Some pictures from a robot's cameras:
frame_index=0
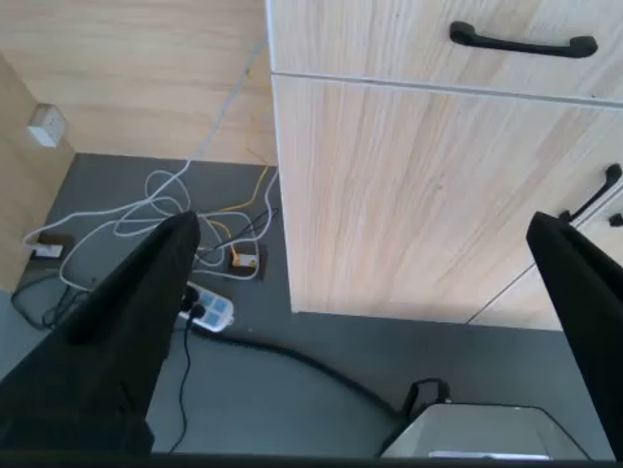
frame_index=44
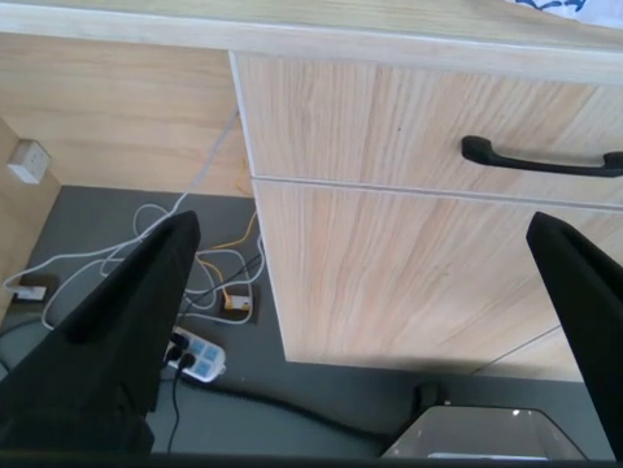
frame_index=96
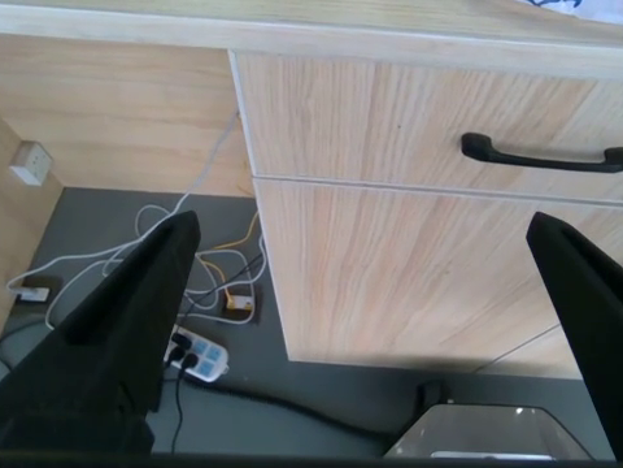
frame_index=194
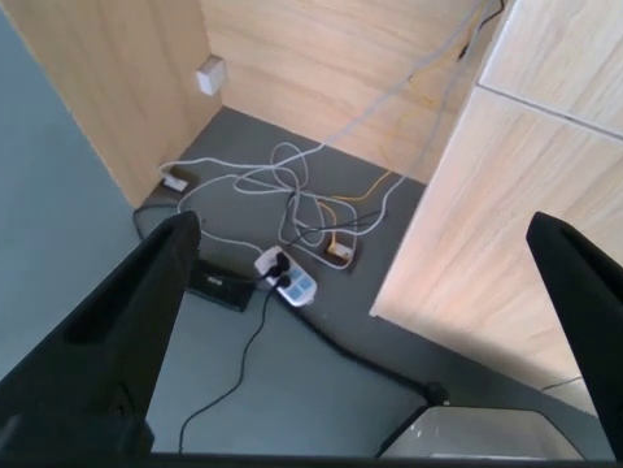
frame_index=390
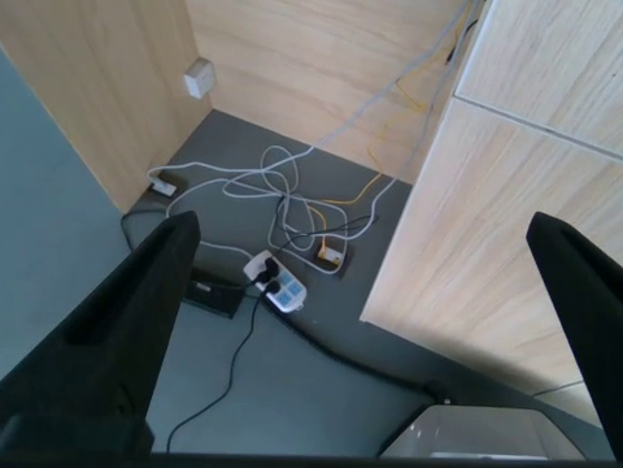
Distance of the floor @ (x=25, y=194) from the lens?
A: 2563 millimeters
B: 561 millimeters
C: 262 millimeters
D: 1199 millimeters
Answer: D: 1199 millimeters
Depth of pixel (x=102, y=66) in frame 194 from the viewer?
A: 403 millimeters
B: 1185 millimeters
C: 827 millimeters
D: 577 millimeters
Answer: C: 827 millimeters
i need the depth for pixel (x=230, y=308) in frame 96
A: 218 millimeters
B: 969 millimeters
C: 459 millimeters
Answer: B: 969 millimeters
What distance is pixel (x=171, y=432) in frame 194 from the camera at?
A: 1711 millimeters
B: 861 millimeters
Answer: B: 861 millimeters
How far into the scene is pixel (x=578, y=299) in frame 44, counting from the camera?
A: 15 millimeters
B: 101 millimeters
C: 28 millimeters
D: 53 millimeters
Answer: B: 101 millimeters
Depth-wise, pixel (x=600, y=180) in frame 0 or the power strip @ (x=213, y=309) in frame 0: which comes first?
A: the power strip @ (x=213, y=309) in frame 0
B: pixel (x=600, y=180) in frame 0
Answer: B: pixel (x=600, y=180) in frame 0
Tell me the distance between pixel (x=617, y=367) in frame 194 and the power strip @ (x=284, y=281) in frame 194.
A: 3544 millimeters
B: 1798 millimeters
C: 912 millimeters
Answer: C: 912 millimeters
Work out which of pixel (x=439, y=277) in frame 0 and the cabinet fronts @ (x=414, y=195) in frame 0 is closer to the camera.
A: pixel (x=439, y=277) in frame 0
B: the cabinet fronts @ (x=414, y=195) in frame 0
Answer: B: the cabinet fronts @ (x=414, y=195) in frame 0
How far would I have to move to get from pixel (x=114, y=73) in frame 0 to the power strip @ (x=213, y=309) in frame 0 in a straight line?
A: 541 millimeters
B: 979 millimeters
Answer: A: 541 millimeters
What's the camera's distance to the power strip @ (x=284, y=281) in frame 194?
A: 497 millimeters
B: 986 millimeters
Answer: B: 986 millimeters
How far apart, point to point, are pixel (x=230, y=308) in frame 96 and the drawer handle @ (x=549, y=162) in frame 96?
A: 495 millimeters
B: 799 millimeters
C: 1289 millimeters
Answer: B: 799 millimeters
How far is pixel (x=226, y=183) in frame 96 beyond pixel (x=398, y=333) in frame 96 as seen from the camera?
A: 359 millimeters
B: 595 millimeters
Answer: A: 359 millimeters
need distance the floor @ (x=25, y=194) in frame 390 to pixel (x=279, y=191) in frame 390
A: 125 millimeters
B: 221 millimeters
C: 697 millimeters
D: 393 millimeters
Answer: C: 697 millimeters
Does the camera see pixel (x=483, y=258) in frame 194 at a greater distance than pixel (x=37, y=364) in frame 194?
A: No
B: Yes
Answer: B: Yes
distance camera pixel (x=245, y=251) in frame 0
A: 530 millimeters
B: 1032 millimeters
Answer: B: 1032 millimeters
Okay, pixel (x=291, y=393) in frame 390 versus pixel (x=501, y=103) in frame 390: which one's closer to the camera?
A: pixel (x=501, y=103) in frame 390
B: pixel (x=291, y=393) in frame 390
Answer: A: pixel (x=501, y=103) in frame 390
